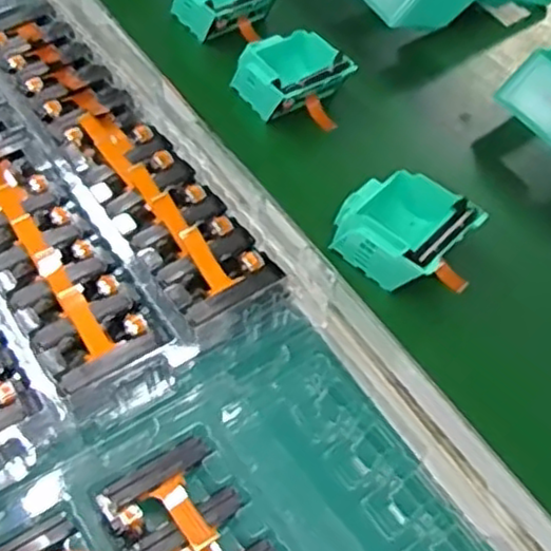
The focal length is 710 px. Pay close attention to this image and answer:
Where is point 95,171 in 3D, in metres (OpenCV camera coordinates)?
(-0.125, -0.072, 0.483)

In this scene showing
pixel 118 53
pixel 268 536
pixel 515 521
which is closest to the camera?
pixel 268 536

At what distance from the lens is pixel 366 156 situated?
585 millimetres

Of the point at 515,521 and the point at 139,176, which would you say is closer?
the point at 515,521

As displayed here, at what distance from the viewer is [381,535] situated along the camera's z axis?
391 mm

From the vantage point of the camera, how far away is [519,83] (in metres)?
0.589

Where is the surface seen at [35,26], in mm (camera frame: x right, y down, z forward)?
(-198, -205, 575)

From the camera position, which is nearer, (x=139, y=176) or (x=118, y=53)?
(x=139, y=176)

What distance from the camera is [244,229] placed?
0.461 metres

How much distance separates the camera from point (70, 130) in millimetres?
501

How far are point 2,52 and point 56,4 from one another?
73 mm

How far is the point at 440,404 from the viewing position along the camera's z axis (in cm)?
45.0

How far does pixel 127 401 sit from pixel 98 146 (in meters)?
0.196

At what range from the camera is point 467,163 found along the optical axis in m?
0.600

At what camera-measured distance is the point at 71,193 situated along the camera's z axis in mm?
469

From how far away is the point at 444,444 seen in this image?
0.431 metres

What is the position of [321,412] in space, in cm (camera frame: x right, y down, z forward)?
(2.6, 8.2, 43.0)

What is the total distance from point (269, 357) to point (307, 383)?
0.028 metres

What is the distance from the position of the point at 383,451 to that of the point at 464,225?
17.2 centimetres

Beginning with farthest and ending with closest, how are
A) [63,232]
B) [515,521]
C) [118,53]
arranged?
[118,53] → [63,232] → [515,521]

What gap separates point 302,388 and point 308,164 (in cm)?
21.6

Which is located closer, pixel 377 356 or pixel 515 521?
pixel 515 521

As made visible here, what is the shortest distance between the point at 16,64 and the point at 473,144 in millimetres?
378
